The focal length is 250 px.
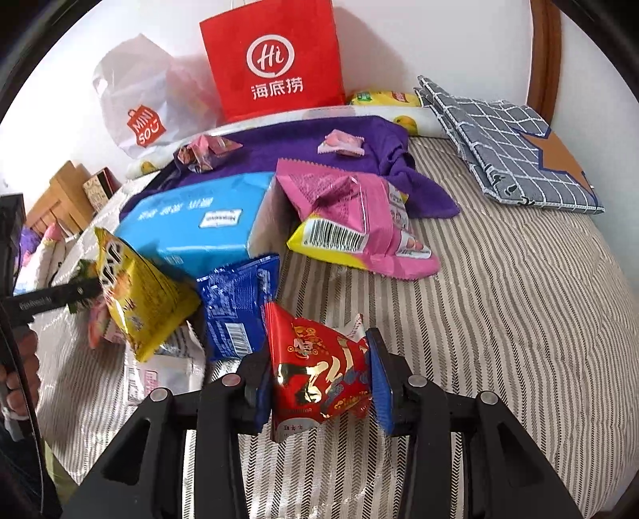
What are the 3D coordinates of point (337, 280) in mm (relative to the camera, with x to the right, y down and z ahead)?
(9, 6, 172)

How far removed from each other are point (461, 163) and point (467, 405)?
31.2 cm

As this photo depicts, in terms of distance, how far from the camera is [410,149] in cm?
30.5

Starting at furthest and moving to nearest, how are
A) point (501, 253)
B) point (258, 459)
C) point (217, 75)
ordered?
point (217, 75) → point (501, 253) → point (258, 459)

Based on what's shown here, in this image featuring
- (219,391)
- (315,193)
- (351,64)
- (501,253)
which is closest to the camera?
(219,391)

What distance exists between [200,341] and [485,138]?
0.365 m

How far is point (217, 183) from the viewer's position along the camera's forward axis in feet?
0.550

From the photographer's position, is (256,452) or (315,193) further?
(315,193)

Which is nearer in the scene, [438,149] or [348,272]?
[348,272]

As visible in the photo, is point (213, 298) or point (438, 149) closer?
point (213, 298)

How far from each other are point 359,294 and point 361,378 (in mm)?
73

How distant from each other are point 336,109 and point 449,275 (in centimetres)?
30.7

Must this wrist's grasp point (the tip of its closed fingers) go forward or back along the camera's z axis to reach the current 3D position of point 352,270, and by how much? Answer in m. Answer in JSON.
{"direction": "forward", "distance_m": 0.047}

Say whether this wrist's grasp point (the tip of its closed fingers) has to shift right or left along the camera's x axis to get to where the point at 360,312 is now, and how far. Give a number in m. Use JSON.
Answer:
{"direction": "right", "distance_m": 0.022}

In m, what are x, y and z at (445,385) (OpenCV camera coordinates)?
(0.068, 0.064, 0.117)

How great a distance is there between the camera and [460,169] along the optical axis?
262mm

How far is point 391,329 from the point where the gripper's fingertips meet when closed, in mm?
42

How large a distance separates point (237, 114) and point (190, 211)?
0.347 meters

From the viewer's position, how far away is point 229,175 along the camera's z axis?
298 millimetres

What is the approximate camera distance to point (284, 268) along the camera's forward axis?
184 millimetres

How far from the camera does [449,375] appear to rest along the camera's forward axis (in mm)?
120

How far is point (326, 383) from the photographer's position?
0.283 feet

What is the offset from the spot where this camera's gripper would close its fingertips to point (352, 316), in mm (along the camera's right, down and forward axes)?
(16, -8, 24)

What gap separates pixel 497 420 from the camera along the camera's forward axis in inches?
2.01

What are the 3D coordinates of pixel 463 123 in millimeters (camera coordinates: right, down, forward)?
(175, -188, 235)

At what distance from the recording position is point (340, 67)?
0.296m
